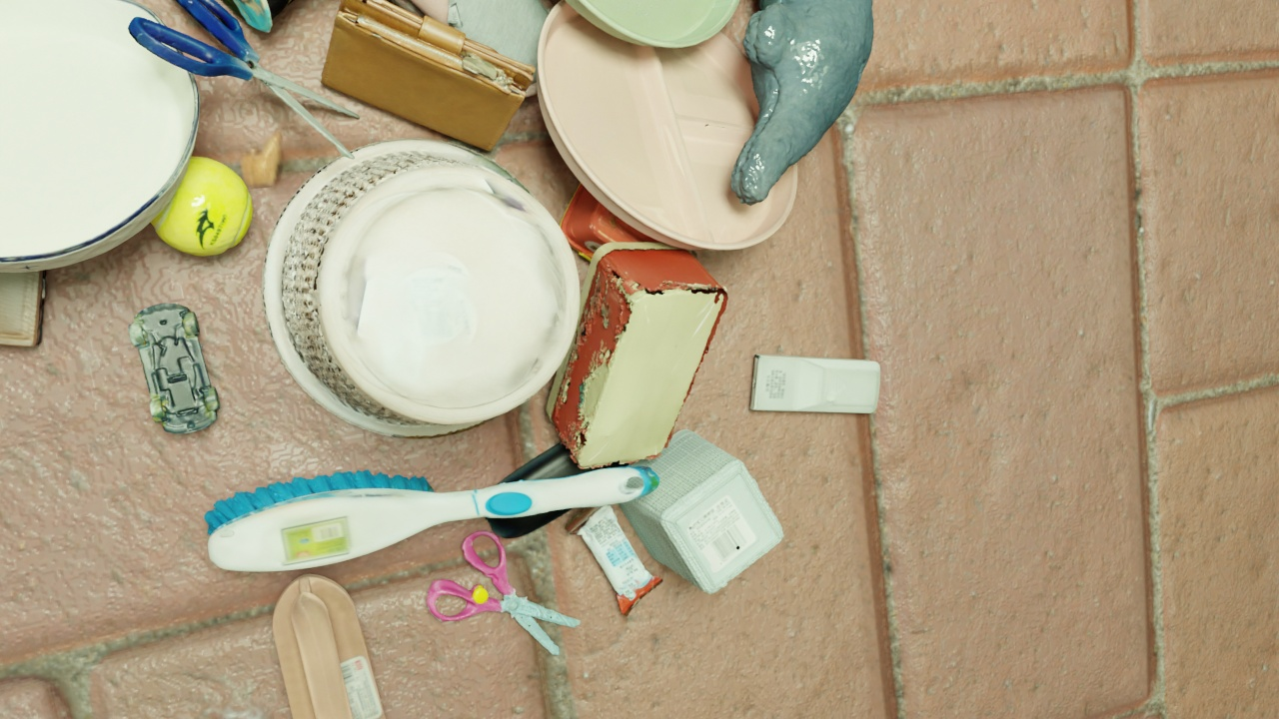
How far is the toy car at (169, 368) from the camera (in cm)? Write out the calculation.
Edge pixels: (158, 304), (193, 432)
Real span across the view ≈ 9.2 cm
Span in the image = √((193 - 158)² + (432 - 304)²) = 133 px
Focal length ≈ 920 px
Distance from the camera = focal length × real span / span in the image = 920 × 9.2 / 133 = 63.6 cm
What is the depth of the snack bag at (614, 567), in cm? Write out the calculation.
Edge pixels: (582, 509), (642, 597)
Real span across the view ≈ 8.8 cm
Span in the image = √((642 - 582)² + (597 - 509)²) = 107 px
Distance from the camera = focal length × real span / span in the image = 920 × 8.8 / 107 = 75.7 cm
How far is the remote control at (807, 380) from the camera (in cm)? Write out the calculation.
Edge pixels: (752, 383), (880, 387)
Real span across the view ≈ 11.2 cm
Span in the image = √((880 - 752)² + (387 - 383)²) = 128 px
Distance from the camera = focal length × real span / span in the image = 920 × 11.2 / 128 = 80.5 cm
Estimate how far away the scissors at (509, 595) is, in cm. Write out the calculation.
Edge pixels: (463, 540), (578, 626)
Real span across the view ≈ 11.6 cm
Span in the image = √((578 - 463)² + (626 - 540)²) = 144 px
Distance from the camera = focal length × real span / span in the image = 920 × 11.6 / 144 = 74.1 cm
